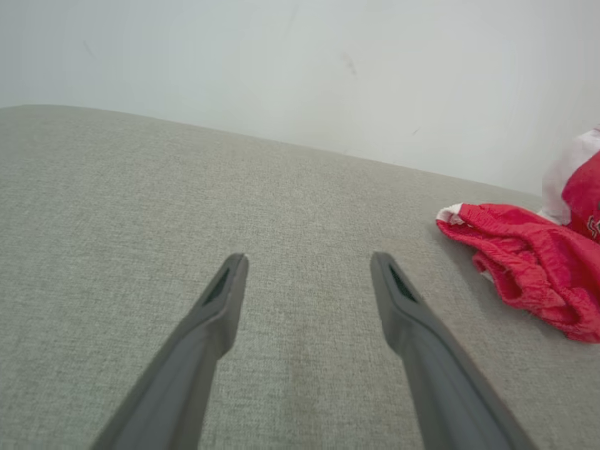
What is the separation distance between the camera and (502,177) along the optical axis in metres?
0.649

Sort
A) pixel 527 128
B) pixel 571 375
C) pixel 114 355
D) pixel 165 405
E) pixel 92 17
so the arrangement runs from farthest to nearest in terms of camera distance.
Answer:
pixel 527 128 → pixel 92 17 → pixel 571 375 → pixel 114 355 → pixel 165 405

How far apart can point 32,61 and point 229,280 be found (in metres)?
0.663

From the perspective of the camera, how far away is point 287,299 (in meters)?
0.182

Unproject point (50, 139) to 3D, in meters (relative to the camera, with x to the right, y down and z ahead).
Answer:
(-0.232, -0.080, 0.277)

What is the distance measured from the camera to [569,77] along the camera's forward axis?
52.3 centimetres

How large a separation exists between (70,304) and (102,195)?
3.73 inches

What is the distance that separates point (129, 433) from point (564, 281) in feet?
0.823

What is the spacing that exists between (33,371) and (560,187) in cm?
37.8

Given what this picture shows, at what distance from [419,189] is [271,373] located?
10.24 inches

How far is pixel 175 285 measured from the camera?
17.5cm

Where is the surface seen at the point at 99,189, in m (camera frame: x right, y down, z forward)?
(-0.150, -0.026, 0.226)

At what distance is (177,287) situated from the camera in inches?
6.83

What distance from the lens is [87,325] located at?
0.489ft

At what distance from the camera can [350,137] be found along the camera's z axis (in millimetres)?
585

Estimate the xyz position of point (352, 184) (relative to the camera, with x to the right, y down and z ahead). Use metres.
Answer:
(0.052, -0.041, 0.310)

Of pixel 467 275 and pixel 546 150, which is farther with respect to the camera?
pixel 546 150

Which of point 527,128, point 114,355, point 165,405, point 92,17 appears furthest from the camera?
point 527,128

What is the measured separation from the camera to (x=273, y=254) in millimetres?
207

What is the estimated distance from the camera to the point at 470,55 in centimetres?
50.1

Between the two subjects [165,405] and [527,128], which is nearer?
[165,405]

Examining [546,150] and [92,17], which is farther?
[546,150]

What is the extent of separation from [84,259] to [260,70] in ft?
1.439
